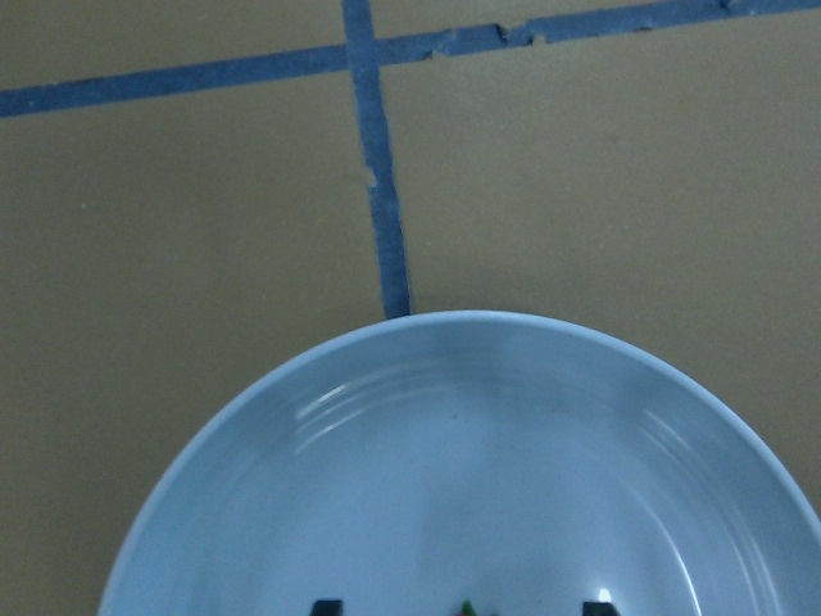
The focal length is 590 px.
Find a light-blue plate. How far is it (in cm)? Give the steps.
Pixel: (450, 451)
Opposite edges: (173, 463), (780, 463)
Size in pixels = 780 - 173 = 607 px
Physical size ~ 17.9 cm
Distance from the camera = focal length * physical size / size in pixels = 590 * 17.9 / 607 = 17.4 cm
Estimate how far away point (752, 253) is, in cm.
19.3
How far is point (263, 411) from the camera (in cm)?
17.6
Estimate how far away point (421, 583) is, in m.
0.176
